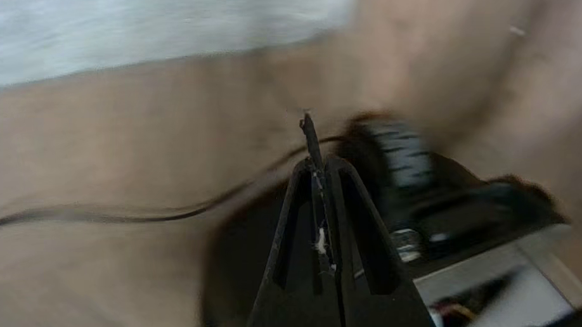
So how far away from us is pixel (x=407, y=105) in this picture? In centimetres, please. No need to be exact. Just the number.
64
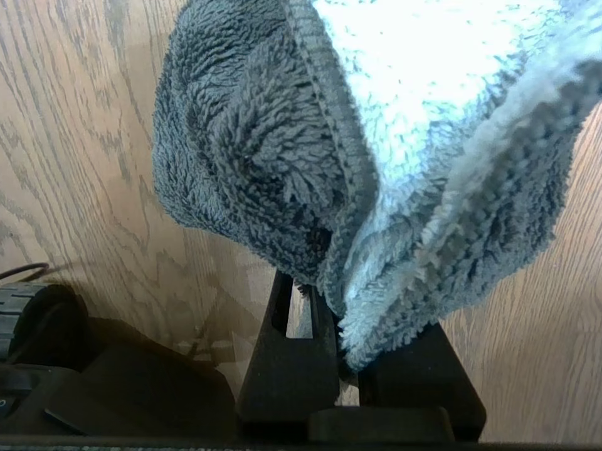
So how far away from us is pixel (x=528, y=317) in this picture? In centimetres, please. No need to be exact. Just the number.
51
